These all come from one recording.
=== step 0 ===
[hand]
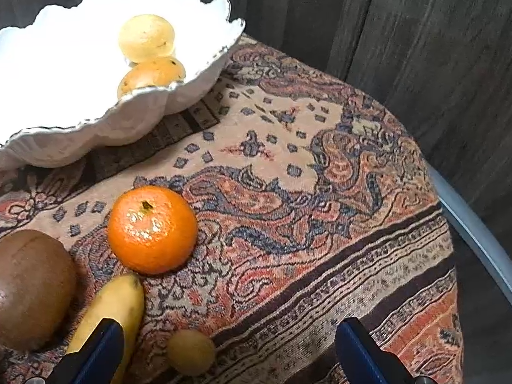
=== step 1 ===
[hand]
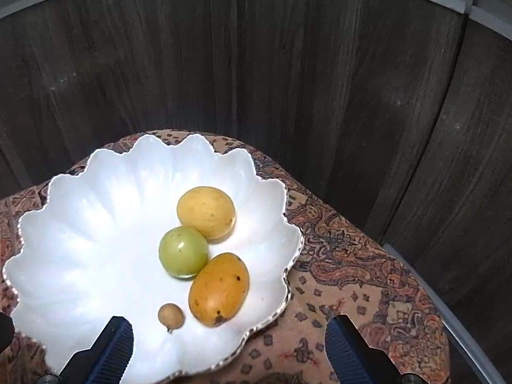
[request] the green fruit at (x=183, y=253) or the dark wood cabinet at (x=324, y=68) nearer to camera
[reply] the green fruit
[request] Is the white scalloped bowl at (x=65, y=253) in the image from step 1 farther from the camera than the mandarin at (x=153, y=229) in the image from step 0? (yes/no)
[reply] yes
